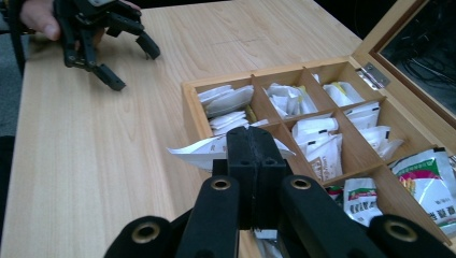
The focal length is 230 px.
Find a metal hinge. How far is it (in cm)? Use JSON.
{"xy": [372, 76], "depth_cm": 28.6}
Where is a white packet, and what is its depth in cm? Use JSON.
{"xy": [423, 171], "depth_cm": 22.2}
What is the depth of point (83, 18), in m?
0.297
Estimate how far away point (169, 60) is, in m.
0.385
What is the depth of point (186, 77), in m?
0.364
